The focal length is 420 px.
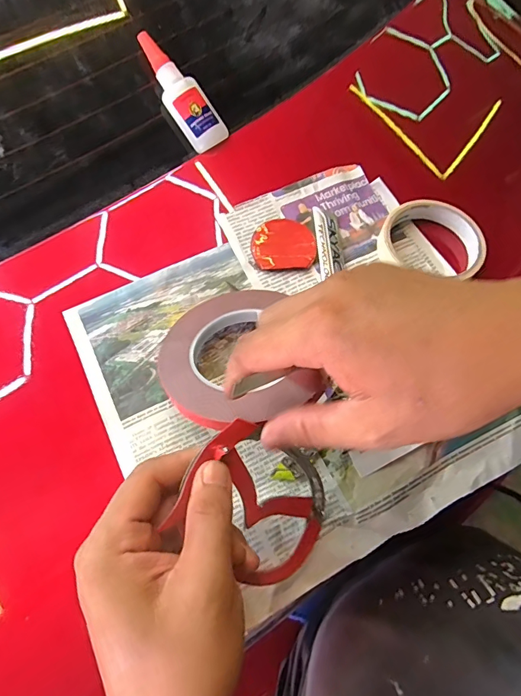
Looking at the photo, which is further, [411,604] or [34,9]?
[34,9]

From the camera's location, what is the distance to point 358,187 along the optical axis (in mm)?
408

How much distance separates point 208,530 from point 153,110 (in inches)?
15.59

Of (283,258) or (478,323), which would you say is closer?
(478,323)

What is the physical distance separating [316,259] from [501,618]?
0.29 metres

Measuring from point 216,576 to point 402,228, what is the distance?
1.088 ft

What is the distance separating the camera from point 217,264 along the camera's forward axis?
1.222 feet

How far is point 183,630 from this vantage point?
0.580 feet

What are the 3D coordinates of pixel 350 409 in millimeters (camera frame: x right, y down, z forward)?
(43, 29, 201)

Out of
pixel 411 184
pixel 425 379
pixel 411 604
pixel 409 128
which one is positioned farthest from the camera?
pixel 409 128

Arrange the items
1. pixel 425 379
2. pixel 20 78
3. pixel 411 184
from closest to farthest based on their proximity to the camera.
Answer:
pixel 425 379, pixel 20 78, pixel 411 184

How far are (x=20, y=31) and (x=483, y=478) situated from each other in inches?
21.52

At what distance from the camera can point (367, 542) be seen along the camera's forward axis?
28.3 centimetres

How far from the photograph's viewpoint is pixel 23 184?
1.264 feet

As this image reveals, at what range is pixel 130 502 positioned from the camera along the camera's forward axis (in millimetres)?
208

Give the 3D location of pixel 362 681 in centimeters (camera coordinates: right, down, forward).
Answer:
(7.2, 23.5, 29.8)

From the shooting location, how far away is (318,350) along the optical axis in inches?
7.47

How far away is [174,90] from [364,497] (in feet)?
1.33

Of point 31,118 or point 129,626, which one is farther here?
point 31,118

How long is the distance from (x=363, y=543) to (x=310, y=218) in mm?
275

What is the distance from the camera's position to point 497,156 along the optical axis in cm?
123.4

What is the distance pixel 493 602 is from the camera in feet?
0.94

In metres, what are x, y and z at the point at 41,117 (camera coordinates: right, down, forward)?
(-0.203, -0.213, 0.391)
